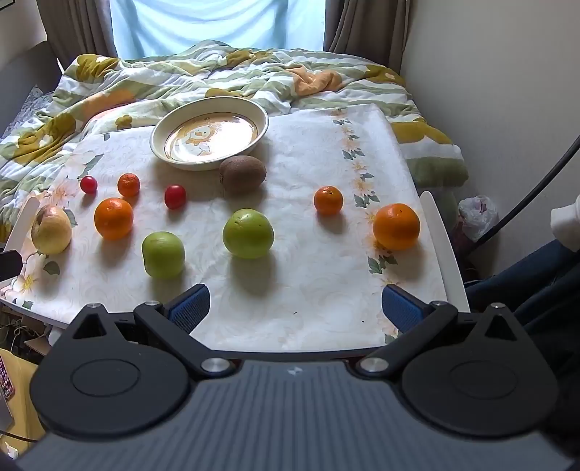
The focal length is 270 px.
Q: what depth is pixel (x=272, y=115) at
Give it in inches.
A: Looks like 28.3 inches.
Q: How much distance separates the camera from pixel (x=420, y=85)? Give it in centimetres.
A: Looks like 102.5 centimetres.
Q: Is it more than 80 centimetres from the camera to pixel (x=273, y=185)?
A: no
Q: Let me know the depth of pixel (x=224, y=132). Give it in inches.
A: 16.5 inches.
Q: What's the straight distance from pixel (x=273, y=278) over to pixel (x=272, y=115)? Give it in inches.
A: I get 22.4 inches.
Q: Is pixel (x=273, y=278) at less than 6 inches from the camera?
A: no
